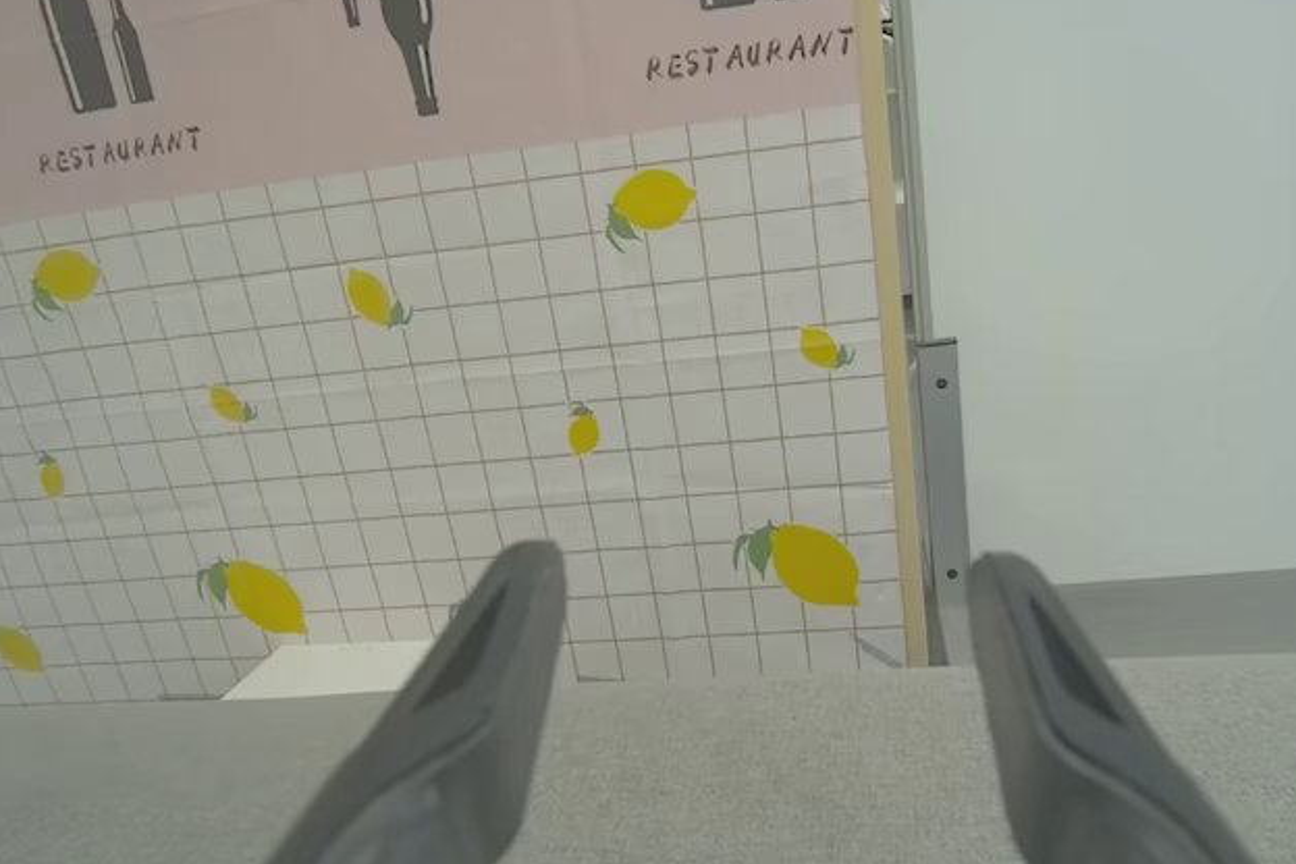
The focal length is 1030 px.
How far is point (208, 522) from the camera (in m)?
1.083
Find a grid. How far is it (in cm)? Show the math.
Pixel: (401, 462)
Edge pixels: (279, 184), (324, 641)
Size in pixels = √((324 - 279)² + (641 - 184)²) = 459 px
True size ≈ 47.5 cm
Depth = focal length × true size / size in pixels = 1030 × 47.5 / 459 = 106.6 cm
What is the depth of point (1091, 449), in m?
1.083
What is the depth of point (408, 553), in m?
1.060
